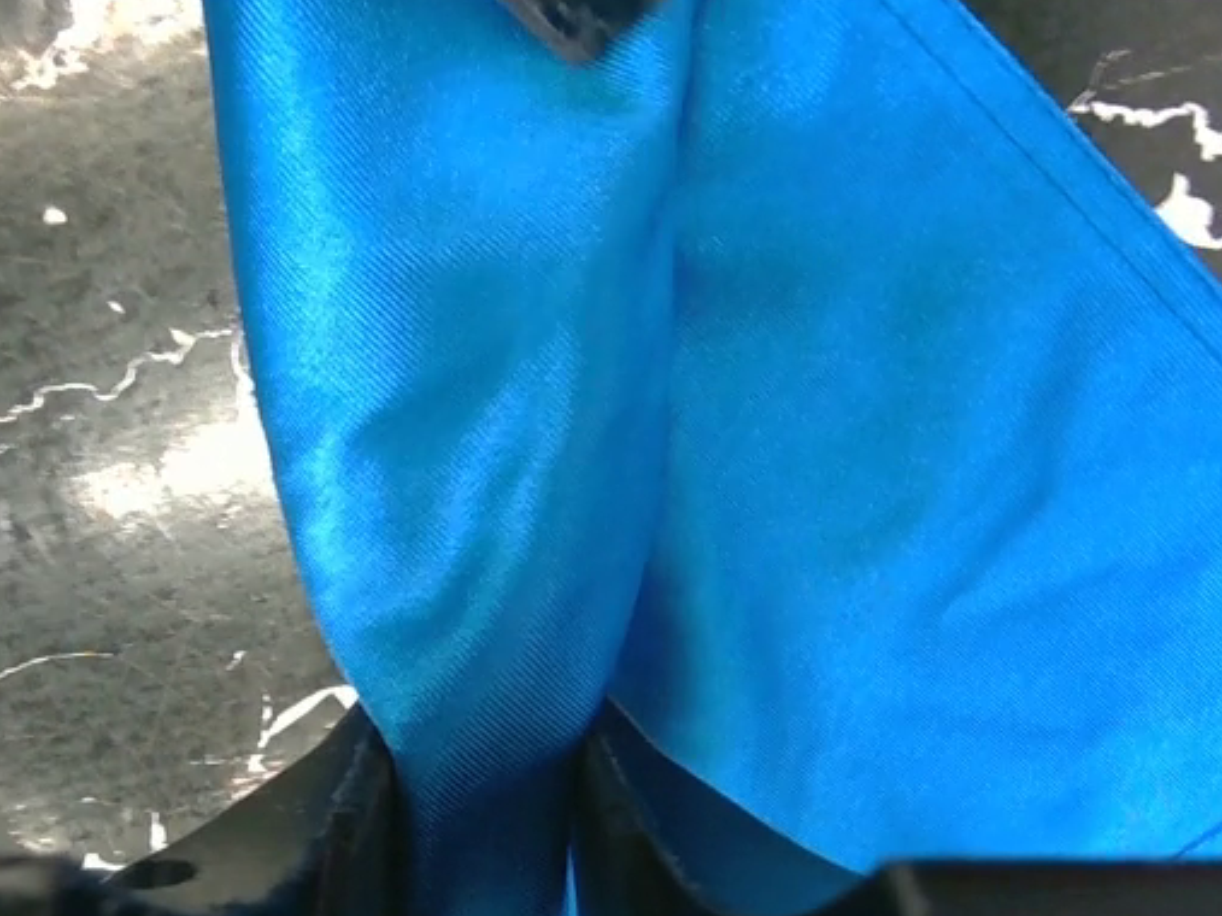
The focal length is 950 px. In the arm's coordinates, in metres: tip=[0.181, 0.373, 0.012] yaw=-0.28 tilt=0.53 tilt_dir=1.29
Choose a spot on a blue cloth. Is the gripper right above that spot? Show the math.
Blue cloth: pixel (738, 379)
Going straight down, the gripper lands at: (487, 694)
Error right in the picture ~ 0.035 m
Error up in the picture ~ 0.050 m
Picture right, in the arm's axes = (cos(yaw), sin(yaw)) = (cos(-0.28), sin(-0.28)) = (0.961, -0.276)
Picture up, in the arm's axes = (-sin(yaw), cos(yaw)) = (0.276, 0.961)
Move = error right * picture right + error up * picture up = 0.035 * (0.961, -0.276) + 0.050 * (0.276, 0.961) = (0.047, 0.038) m
New position = tip + move = (0.181, 0.373) + (0.047, 0.038) = (0.228, 0.411) m
Length of the move = sqrt(0.047**2 + 0.038**2) = 0.060 m
Lined up (within 0.02 m)? 0.060 >= 0.02, so no
